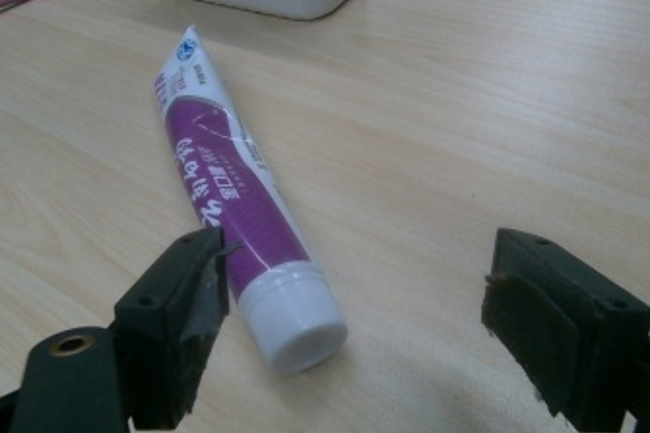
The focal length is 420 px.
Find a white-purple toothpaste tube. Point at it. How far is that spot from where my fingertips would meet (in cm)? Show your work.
Where the fingertips would meet: at (352, 249), depth ≈ 11.2 cm
White-purple toothpaste tube: at (278, 286), depth ≈ 12.6 cm
Ahead = object depth - fingertip depth = 12.6 - 11.2 = 1.4 cm
Right of the fingertips ≈ -2.1 cm
Down from the fingertips ≈ 1.2 cm
Total distance = √(ahead² + right² + down²) = √(1.4² + (-2.1)² + 1.2²) = 2.8 cm
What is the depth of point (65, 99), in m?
0.257
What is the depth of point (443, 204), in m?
0.172
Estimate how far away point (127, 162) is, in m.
0.215
